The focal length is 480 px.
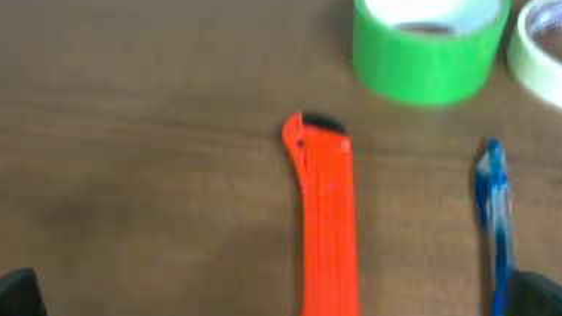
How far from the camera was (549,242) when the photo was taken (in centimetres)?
23.4

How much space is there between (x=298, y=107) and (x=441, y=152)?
89 mm

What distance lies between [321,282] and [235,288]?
0.042 meters

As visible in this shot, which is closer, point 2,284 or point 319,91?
point 2,284

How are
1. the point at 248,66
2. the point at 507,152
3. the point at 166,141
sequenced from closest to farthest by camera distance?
1. the point at 507,152
2. the point at 166,141
3. the point at 248,66

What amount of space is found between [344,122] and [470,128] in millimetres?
73

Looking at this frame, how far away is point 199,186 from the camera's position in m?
0.271

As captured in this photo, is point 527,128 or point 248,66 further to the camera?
point 248,66

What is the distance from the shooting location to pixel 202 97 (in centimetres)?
31.3

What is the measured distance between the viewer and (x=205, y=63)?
0.334 metres

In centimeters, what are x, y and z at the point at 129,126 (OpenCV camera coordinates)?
(-9.5, -2.0, 30.2)

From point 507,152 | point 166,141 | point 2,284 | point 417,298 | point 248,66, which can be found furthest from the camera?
point 248,66

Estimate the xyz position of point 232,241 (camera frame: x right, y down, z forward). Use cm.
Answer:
(-2.5, 4.2, 24.9)

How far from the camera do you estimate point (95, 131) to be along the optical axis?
0.991ft

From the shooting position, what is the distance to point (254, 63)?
0.329 meters

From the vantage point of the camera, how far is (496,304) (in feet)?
0.705

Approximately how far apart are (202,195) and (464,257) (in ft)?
0.450

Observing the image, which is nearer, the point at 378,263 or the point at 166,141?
the point at 378,263

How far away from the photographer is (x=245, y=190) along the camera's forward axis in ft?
0.873

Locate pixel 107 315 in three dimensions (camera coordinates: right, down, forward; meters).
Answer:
(-0.081, 0.073, 0.230)

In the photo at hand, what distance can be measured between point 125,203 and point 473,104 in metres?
0.212

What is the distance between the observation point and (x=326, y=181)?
0.249 meters
